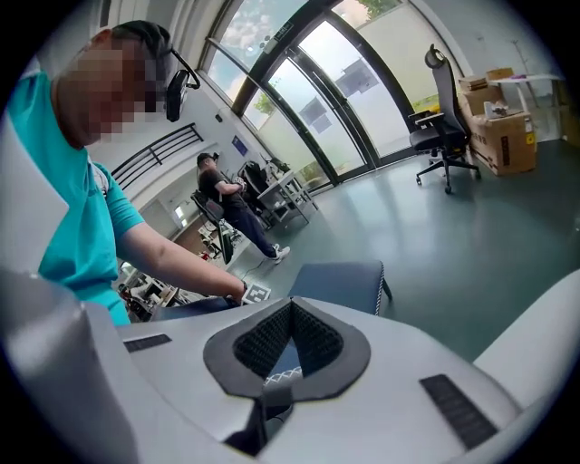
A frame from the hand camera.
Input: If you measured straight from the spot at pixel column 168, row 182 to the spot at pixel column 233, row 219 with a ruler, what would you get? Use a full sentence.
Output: The 3D distance between the spot at pixel column 168, row 182 and the spot at pixel column 233, row 219 comes to 2.39 meters.
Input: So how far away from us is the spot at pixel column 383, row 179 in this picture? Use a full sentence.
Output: The range from the camera to the spot at pixel column 383, row 179 is 1.56 meters.
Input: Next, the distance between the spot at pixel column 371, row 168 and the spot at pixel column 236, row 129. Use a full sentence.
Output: The spot at pixel column 371, row 168 and the spot at pixel column 236, row 129 sit about 2.61 meters from each other.
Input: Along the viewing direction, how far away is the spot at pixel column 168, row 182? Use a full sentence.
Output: The depth of the spot at pixel column 168, row 182 is 2.24 meters.
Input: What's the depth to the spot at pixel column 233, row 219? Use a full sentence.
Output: Relative to the camera, the spot at pixel column 233, row 219 sits at a depth of 1.35 meters.
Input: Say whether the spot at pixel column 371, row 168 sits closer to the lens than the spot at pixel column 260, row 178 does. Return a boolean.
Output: True
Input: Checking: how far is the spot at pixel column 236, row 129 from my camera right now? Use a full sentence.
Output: The z-distance from the camera to the spot at pixel column 236, row 129 is 2.29 meters.
